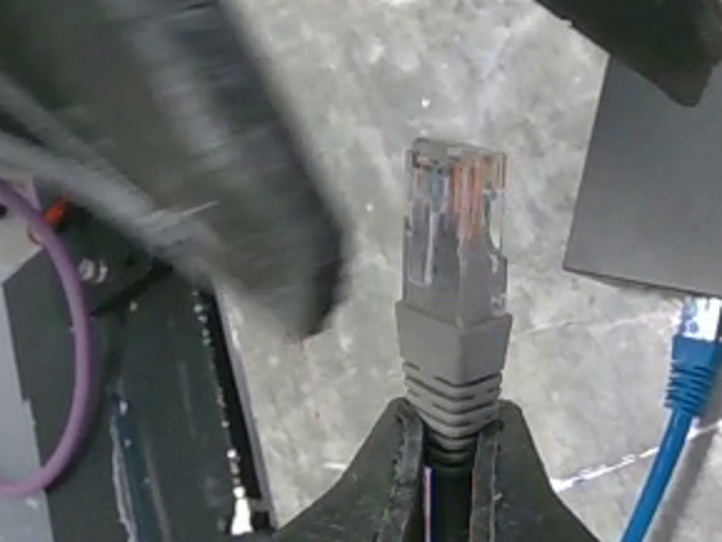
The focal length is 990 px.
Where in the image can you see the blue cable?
(690, 345)

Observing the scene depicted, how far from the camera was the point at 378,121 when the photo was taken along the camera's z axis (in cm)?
38.2

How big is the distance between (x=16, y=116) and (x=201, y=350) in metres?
0.322

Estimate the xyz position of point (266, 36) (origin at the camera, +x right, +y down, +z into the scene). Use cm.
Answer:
(-3.9, -10.0, 43.1)

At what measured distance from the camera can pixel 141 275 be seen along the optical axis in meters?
0.445

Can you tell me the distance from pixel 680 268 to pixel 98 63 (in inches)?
8.24

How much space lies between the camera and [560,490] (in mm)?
308

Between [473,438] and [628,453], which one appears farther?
[628,453]

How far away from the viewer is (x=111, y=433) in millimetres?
449

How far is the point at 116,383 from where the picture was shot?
45.3 cm

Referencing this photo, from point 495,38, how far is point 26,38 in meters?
0.273

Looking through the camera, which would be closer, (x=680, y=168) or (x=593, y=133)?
(x=680, y=168)

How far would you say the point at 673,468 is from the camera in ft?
0.896

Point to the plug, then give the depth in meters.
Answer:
(450, 263), 0.119 meters

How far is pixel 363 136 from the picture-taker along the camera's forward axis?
1.267 feet

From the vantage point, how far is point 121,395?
1.479 feet

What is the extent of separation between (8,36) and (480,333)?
6.1 centimetres

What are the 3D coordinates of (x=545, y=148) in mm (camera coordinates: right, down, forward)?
(63, -42, 331)

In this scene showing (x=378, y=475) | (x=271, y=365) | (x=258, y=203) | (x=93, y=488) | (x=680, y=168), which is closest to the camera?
(x=258, y=203)
